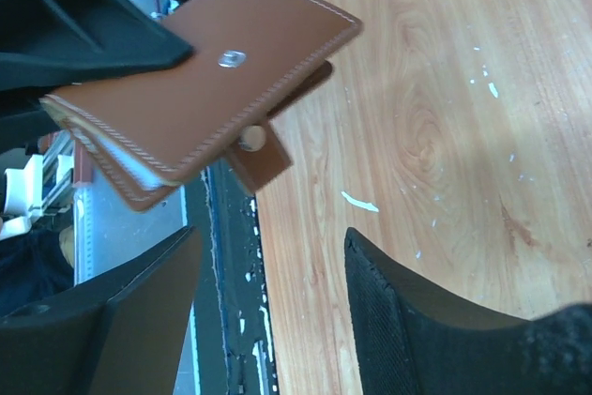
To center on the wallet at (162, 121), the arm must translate left.
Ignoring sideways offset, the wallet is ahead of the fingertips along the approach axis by 1 inch.
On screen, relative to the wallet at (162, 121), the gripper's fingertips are lower.
